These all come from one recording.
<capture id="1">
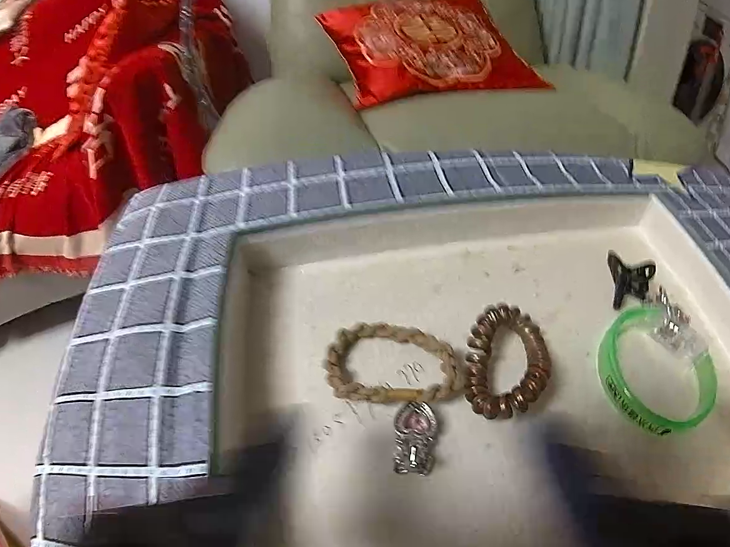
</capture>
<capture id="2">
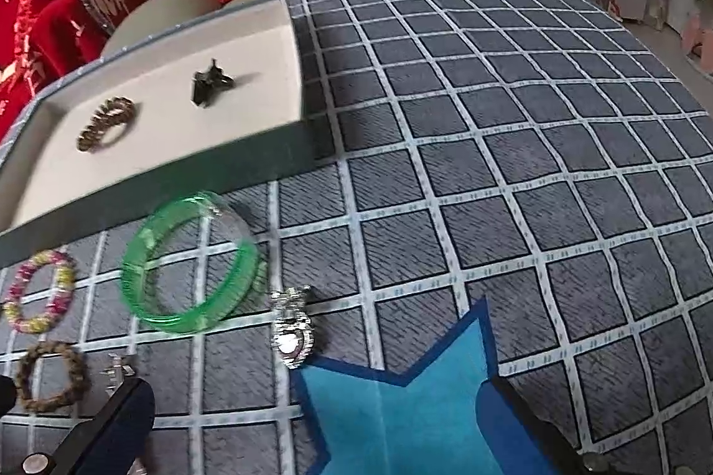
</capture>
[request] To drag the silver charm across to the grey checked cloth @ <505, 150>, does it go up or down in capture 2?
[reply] Up.
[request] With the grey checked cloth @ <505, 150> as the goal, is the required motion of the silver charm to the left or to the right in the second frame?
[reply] Right.
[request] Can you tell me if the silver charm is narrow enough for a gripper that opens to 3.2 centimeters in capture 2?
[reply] Yes.
